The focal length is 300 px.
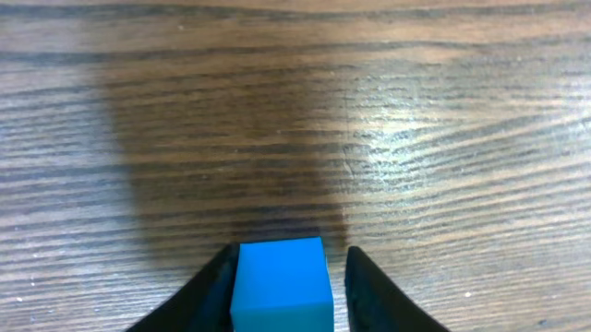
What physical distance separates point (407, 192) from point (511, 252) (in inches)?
1.95

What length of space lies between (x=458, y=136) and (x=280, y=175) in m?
0.052

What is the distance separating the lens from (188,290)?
6.6 cm

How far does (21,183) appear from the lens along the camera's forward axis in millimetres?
83

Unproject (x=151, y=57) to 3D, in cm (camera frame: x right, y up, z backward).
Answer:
(-3.4, 2.7, -7.2)

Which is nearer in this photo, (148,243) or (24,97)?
(24,97)

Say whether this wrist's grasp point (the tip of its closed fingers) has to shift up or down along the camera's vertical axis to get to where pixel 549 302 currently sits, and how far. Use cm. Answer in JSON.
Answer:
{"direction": "down", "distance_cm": 2.3}

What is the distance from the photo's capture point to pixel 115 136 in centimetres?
8.0

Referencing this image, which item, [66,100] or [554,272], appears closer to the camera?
[66,100]

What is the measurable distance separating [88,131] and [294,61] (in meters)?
0.057

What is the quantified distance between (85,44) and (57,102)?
0.017 metres

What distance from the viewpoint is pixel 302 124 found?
82 mm

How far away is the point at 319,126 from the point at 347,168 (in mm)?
15

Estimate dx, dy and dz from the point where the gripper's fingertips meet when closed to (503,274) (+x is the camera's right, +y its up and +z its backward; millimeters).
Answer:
(77, -8, -11)

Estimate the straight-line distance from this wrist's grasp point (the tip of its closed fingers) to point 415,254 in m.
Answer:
0.042

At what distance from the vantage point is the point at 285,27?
72 millimetres

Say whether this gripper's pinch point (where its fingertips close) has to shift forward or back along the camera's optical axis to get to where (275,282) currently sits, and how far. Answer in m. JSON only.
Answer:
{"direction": "back", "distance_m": 0.019}

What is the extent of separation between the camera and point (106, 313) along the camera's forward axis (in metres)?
0.106

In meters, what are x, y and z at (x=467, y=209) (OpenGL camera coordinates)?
(0.056, -0.013, -0.097)

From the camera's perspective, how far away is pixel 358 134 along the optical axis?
8.4cm

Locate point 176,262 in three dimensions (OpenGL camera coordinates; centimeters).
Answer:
(-3.8, -3.0, -9.8)

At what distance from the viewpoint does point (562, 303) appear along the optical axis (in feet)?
0.395

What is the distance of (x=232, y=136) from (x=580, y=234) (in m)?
0.123

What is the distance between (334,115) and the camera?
8.1 cm

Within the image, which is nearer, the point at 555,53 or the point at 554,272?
the point at 555,53
